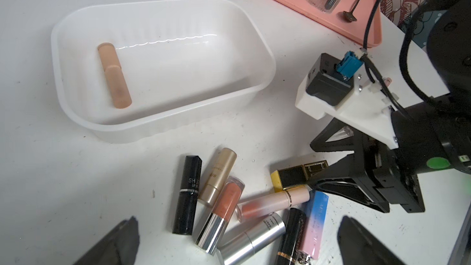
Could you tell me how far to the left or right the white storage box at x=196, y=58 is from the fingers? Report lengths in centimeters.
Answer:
6.7 cm to the left
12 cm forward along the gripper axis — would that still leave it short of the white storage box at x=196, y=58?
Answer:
Yes
